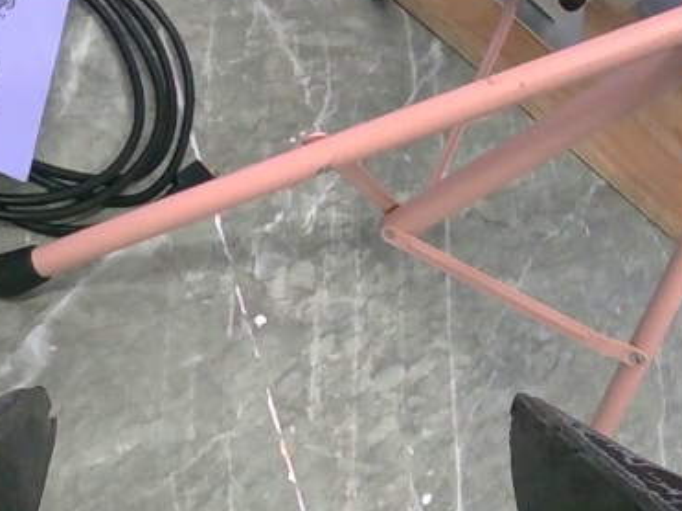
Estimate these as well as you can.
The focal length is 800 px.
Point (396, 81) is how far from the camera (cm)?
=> 56.7
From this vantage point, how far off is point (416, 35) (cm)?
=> 60.0
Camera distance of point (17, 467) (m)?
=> 0.128
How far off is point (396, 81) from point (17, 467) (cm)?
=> 47.5
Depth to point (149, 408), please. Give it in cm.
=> 37.0
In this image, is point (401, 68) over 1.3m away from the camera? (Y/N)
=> N
